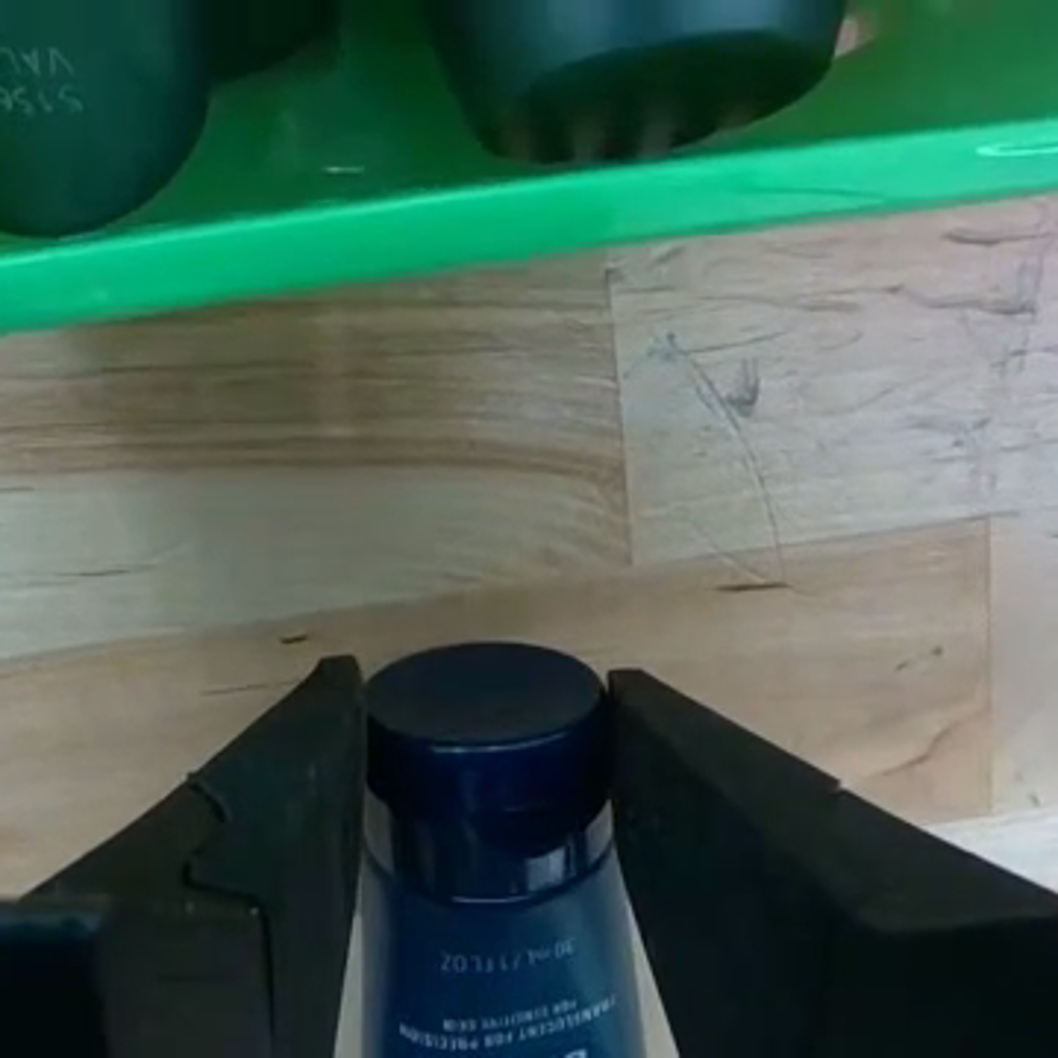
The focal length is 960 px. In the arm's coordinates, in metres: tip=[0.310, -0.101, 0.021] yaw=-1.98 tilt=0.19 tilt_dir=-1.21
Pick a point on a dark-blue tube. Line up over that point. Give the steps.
Dark-blue tube: pixel (483, 794)
Spot straight below the gripper: (484, 703)
Error right in the image ≈ -0.002 m
Error up in the image ≈ -0.006 m
Image right, in the arm's axes = (cos(yaw), sin(yaw)) = (cos(-1.98), sin(-1.98)) = (-0.398, -0.917)
Image up, in the arm's axes = (-sin(yaw), cos(yaw)) = (0.917, -0.398)
Move = error right × image right + error up × image up = -0.002 × (-0.398, -0.917) + (-0.006) × (0.917, -0.398) = (-0.005, 0.004) m
Goal = tip + move = (0.310, -0.101) + (-0.005, 0.004) = (0.305, -0.097) m
Length of the move = √((-0.005)² + 0.004²) = 0.006 m
Lined up to begin with (within 0.02 m)? 0.006 < 0.02, so yes
